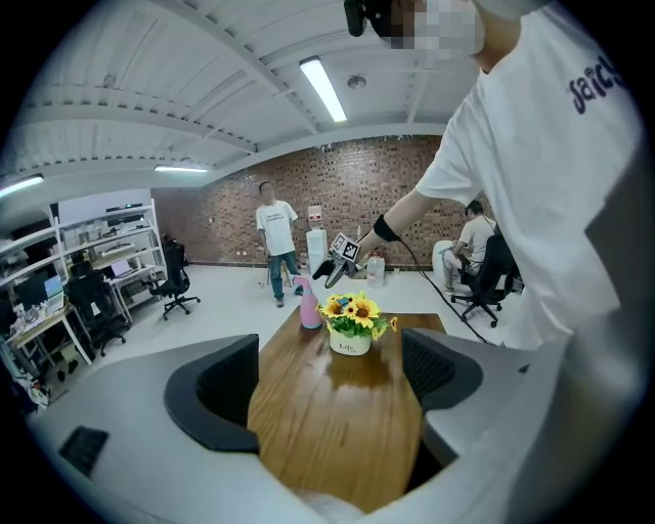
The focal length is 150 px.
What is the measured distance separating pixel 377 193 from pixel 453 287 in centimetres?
195.5

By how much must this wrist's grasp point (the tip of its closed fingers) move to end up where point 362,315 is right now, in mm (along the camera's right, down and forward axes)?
(78, 93, 273)

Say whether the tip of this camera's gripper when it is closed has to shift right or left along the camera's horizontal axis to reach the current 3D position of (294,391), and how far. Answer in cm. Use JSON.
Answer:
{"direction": "left", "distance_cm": 9.6}

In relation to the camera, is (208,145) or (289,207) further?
(208,145)

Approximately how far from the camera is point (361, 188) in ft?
8.527

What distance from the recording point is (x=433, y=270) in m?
2.629

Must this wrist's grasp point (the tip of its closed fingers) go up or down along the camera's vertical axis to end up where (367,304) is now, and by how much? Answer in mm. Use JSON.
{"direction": "down", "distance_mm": 70}

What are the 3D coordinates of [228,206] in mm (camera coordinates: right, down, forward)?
(-2518, -1329, 3377)

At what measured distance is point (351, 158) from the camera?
2490 millimetres

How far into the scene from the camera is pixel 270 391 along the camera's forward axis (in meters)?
0.311

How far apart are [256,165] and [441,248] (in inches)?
157.95

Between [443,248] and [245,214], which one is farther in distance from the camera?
[245,214]

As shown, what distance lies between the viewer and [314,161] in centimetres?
266.0

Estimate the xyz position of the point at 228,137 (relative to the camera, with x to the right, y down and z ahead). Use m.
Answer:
(-1.867, -2.261, 2.133)

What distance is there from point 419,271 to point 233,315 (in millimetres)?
3144

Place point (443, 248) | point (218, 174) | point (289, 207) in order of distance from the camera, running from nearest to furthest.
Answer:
point (289, 207), point (443, 248), point (218, 174)

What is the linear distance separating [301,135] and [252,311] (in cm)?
327.0

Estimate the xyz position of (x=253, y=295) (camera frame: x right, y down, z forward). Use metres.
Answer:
(-1.221, 0.580, 2.310)

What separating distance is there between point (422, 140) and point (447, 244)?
6.087 ft

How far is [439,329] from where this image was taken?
1.451 ft

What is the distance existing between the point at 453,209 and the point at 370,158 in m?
1.736

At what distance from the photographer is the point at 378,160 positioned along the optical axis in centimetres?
238.2

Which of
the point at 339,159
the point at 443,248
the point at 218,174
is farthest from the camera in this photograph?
the point at 218,174

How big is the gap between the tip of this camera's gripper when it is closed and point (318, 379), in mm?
356

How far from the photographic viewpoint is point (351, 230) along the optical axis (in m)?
2.856

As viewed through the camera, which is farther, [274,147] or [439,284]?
[274,147]

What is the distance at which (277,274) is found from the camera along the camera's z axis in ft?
6.428
